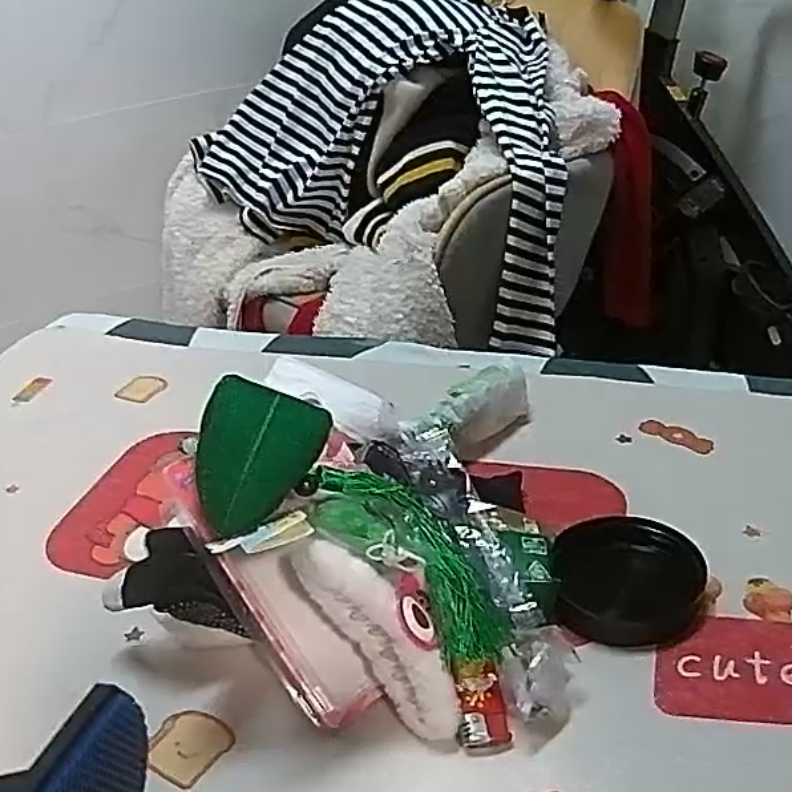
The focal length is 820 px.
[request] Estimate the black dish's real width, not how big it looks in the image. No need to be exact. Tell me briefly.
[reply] 8 centimeters or so.
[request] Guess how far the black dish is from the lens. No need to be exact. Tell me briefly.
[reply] Looks like 45 centimeters.
